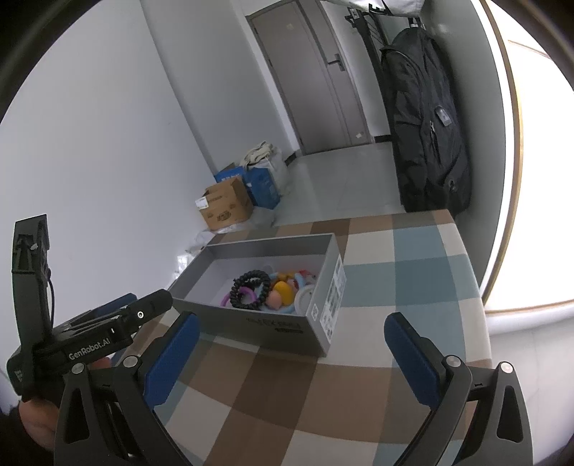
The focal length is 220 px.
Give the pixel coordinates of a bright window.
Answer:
[538,179]

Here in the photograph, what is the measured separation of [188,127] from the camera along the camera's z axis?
44.38 inches

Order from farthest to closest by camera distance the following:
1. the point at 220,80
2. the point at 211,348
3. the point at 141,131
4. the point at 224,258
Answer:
the point at 220,80, the point at 141,131, the point at 224,258, the point at 211,348

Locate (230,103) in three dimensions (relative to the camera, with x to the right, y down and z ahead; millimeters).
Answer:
(-513, -1201, 1488)

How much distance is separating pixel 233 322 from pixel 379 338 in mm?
128

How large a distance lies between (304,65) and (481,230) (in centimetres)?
241.6

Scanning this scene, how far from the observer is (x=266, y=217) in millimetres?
1284

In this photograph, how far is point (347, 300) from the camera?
216mm

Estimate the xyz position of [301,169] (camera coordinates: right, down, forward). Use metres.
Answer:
(0.087, -0.778, 2.070)

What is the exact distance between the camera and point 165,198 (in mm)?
1031

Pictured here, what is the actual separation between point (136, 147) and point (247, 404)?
1.218 metres

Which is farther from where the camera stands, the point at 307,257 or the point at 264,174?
the point at 264,174

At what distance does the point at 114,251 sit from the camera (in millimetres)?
778

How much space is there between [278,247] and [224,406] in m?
0.175

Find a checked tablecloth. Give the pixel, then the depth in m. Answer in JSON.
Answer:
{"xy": [395, 272], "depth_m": 0.220}

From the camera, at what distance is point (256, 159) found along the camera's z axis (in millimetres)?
1423

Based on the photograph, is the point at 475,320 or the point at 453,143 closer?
the point at 475,320

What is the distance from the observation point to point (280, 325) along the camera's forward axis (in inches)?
6.24

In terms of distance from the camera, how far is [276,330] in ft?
0.546

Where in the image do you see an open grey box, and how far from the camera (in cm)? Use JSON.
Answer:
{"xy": [266, 322], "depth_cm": 16.3}
